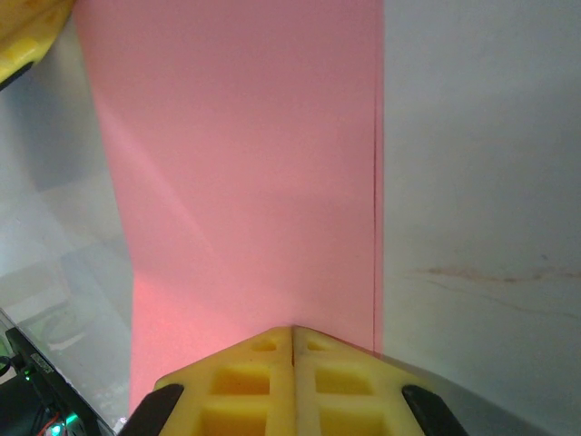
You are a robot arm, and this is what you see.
[request] From the camera, how far is the spot at 20,245? Measure in meters.
[reply] About 0.251 m
[request] Which is the more distant of the spot at 525,245 and the spot at 119,242?
[reply] The spot at 119,242
[request] Compare the depth of the spot at 233,308 and the spot at 418,197; which is closer to the camera?
[reply] The spot at 418,197
[request] Range to the spot at 303,281? Measure in meters.
[reply] About 0.084 m
